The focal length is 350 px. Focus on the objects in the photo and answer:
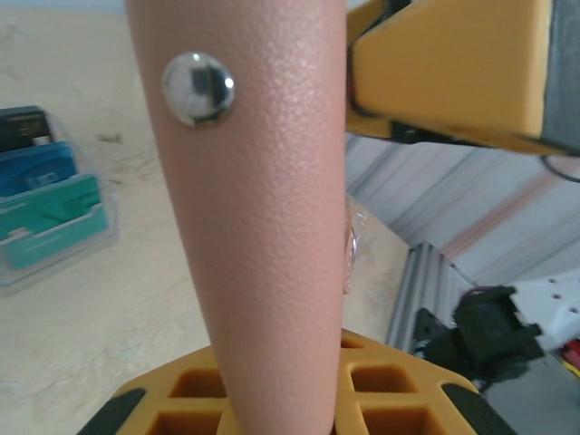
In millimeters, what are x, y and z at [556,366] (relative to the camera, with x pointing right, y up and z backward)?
(527, -295, -681)

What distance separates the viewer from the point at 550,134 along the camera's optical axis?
72mm

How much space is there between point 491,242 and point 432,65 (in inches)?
28.27

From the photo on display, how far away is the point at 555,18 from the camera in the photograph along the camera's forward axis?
65mm

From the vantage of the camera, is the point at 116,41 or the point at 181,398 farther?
the point at 116,41

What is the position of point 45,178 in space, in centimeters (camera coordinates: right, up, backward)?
(-20.6, 3.2, -30.0)

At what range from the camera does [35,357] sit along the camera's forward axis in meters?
0.253

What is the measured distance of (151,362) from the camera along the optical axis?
0.964ft

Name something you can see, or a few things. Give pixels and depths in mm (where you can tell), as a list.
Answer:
- clear plastic tray (54, 258)
- credit cards (45, 190): 286 mm
- metal snap (198, 88): 33 mm
- card holder (263, 227): 37 mm

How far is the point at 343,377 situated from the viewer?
6.6cm

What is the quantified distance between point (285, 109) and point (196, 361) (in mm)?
60

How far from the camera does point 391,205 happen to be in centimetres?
73.2

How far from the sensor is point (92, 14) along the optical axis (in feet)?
1.997

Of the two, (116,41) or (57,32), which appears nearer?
(57,32)

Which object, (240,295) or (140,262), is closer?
(240,295)

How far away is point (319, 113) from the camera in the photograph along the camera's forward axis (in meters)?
0.037

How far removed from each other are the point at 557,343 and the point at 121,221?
469mm

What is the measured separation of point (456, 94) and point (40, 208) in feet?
1.036
